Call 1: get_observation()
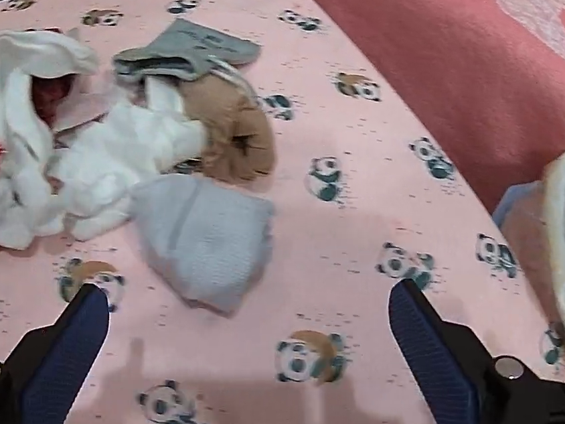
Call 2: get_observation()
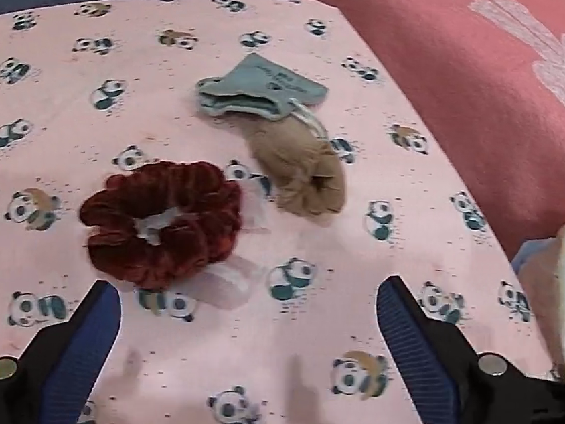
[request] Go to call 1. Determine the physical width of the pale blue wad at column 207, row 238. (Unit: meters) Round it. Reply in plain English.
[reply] In reality, the pale blue wad at column 207, row 238 is 0.07 m wide.
